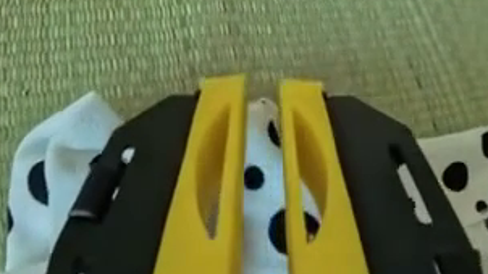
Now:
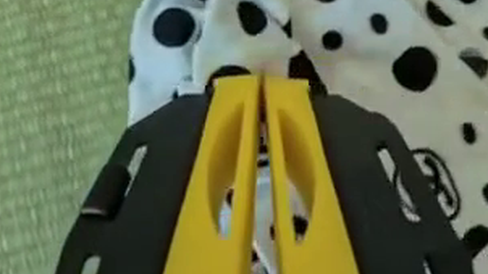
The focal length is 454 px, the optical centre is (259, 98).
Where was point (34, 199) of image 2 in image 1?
out of view
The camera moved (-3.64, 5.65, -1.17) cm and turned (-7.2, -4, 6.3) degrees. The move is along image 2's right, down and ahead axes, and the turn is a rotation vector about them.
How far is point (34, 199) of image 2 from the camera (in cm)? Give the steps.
Same point in image 1: out of view, so can't triangulate
Depth by eye ≈ 18.4 cm
